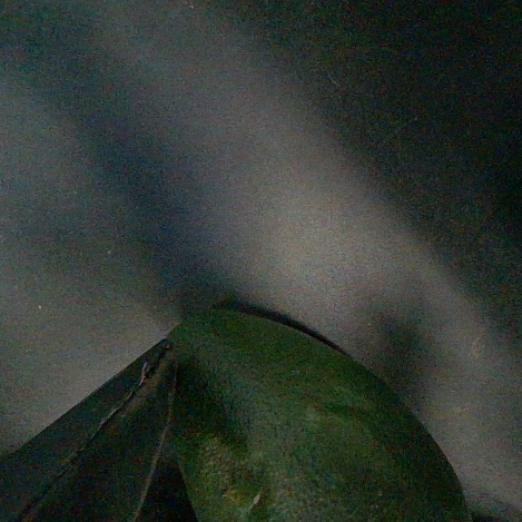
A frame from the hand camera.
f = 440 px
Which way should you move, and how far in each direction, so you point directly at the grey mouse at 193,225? I don't see a grey mouse.
